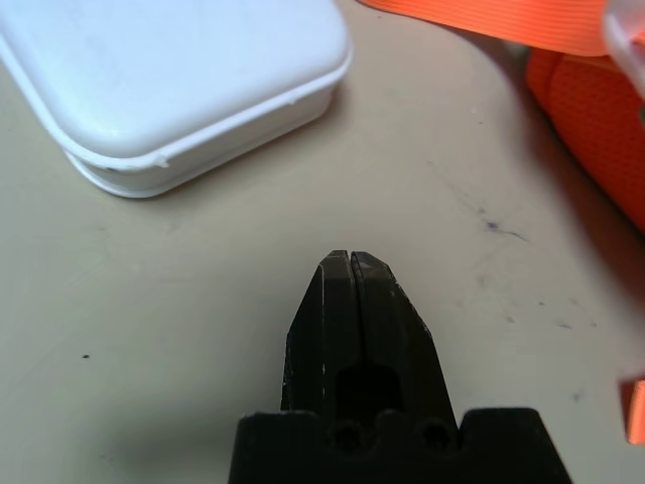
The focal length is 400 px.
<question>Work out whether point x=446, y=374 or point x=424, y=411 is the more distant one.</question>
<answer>It would be point x=446, y=374.</answer>
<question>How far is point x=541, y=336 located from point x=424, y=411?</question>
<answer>About 9.5 centimetres, straight-line.</answer>
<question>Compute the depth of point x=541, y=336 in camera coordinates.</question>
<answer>Its depth is about 14.4 centimetres.</answer>
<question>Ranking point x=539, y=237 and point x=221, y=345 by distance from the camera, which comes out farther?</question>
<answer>Point x=539, y=237 is the farther one.</answer>
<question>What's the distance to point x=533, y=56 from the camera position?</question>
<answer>That's 16.1 centimetres.</answer>
